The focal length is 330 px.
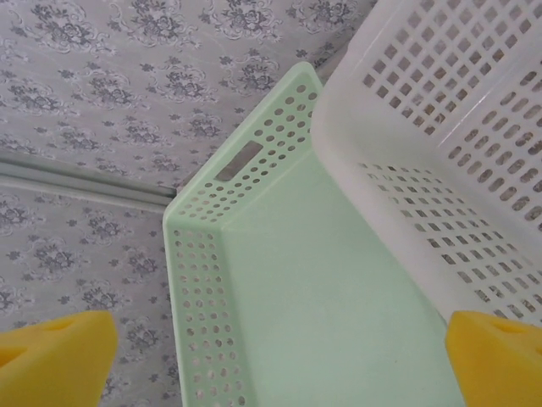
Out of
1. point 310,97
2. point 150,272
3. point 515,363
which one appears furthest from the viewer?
point 150,272

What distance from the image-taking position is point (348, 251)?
0.298m

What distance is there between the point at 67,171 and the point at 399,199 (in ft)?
1.647

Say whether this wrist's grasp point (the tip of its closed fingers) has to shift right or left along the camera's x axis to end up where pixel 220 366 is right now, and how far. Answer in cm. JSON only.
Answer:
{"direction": "left", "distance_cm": 5.8}

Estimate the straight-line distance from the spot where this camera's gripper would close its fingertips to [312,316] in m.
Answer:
0.234

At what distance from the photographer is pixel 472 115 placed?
238mm

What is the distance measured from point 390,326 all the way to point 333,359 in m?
0.066

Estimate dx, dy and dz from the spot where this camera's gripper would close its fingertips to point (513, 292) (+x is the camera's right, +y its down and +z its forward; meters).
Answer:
(0.110, 0.007, 0.061)

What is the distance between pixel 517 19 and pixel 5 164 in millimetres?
577

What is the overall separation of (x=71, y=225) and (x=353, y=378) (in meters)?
0.453

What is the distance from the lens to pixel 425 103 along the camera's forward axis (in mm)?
231

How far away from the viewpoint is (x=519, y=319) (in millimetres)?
140

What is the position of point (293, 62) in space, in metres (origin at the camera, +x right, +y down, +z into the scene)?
(0.022, -0.167, 0.390)

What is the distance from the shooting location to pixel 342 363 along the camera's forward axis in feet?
0.926

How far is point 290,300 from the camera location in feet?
1.107

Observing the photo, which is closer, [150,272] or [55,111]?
[55,111]

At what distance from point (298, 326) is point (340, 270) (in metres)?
0.074

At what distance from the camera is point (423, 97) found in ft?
0.746

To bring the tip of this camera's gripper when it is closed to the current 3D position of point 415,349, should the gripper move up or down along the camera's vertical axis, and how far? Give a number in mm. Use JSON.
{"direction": "down", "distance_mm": 72}

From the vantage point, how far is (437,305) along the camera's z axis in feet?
0.472

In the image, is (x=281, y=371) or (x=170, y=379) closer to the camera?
(x=281, y=371)

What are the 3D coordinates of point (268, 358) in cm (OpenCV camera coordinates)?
(-0.7, 16.1, 34.5)

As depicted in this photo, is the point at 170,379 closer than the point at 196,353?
No

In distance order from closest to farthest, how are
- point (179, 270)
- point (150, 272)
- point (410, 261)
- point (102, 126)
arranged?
point (410, 261), point (179, 270), point (102, 126), point (150, 272)

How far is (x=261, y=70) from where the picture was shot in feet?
1.292

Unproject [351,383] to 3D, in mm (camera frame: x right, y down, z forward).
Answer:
(64, 149, 273)

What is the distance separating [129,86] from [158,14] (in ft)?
0.337
